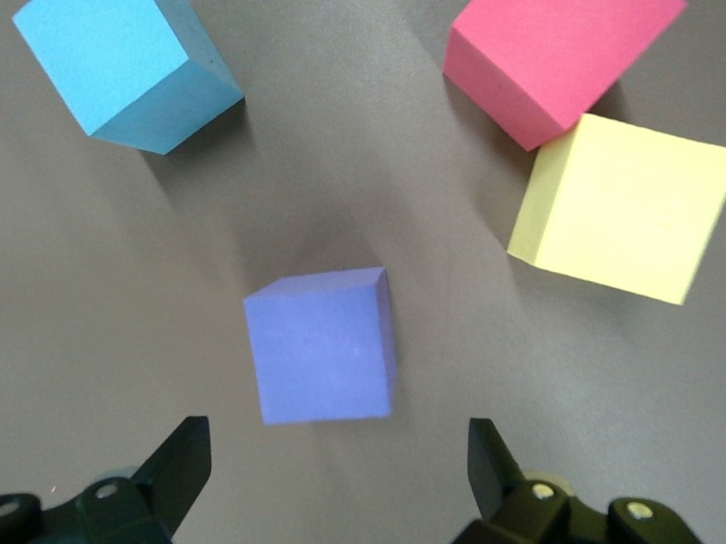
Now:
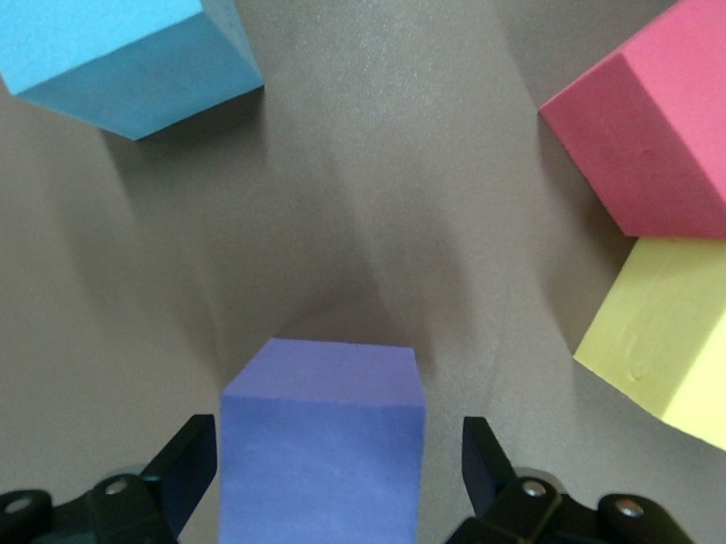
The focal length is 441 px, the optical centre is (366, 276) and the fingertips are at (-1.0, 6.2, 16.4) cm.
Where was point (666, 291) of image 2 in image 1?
[544, 182]
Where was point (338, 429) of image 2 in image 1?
[322, 310]
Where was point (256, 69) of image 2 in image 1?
[237, 87]
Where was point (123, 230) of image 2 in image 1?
[166, 218]
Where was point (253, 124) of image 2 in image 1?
[243, 125]
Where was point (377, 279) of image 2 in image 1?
[349, 220]
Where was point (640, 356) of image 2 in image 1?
[531, 231]
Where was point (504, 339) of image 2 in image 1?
[451, 248]
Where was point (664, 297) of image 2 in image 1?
[543, 187]
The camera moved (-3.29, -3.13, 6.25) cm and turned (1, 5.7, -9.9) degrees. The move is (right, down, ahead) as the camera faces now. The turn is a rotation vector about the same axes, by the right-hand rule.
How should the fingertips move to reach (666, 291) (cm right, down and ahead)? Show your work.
Same point in image 1: (544, 182)
Lens distortion: small
With the camera's turn undone = (544, 182) rotated by (-1, -5.7, 9.9) degrees = (507, 220)
Shift in x = 507 − 666 = -159 px
Pixels from centre = 507 − 366 = 141 px
Depth = (focal length × move right − pixels from centre × move ahead) / shift = (441 × (-3.29) − 141 × 6.25) / (-159) = (-1450.89 − 881.25) / (-159) = -2332.14 / (-159) = 14.7 cm
Right of the camera = (x − centre x) × depth / focal length = (666 − 366) × 14.7 / 441 = 10.0 cm
Down from the camera = (y − centre y) × depth / focal length = (291 − 276) × 14.7 / 441 = 0.5 cm
From the fingertips = (right, down, depth) − fingertips = (10.0, 0.5, 14.7) − (-1.0, 6.2, 16.4) = (11.0, -5.7, -1.7) cm
Between the fingers? no
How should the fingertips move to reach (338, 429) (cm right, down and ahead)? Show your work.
Same point in image 1: (322, 310)
Lens distortion: small
With the camera's turn undone = (322, 310) rotated by (-1, -5.7, 9.9) degrees = (271, 306)
Shift in y = 306 − 429 = -123 px
Pixels from centre = 306 − 276 = 30 px
Depth = (focal length × move down − pixels from centre × move ahead) / shift = (441 × (-3.13) − 30 × 6.25) / (-123) = (-1380.33 − 187.5) / (-123) = -1567.83 / (-123) = 12.7 cm
Right of the camera = (x − centre x) × depth / focal length = (338 − 366) × 12.7 / 441 = -0.8 cm
Down from the camera = (y − centre y) × depth / focal length = (429 − 276) × 12.7 / 441 = 4.4 cm
From the fingertips = (right, down, depth) − fingertips = (-0.8, 4.4, 12.7) − (-1.0, 6.2, 16.4) = (0.2, -1.8, -3.7) cm
Between the fingers? no
